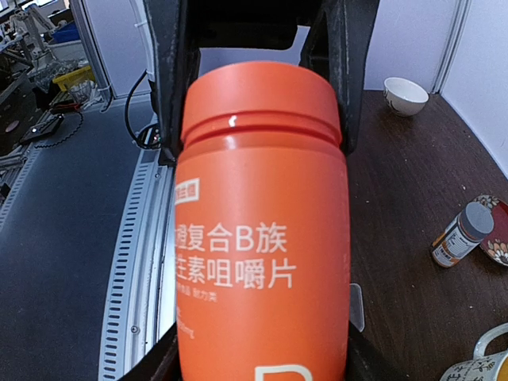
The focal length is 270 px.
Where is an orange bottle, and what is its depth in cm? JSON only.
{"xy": [262, 238], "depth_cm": 5.5}
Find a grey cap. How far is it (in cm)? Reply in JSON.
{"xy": [477, 220], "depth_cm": 27.0}
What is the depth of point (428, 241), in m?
0.373
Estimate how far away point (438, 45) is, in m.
0.607
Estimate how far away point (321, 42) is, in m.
0.112
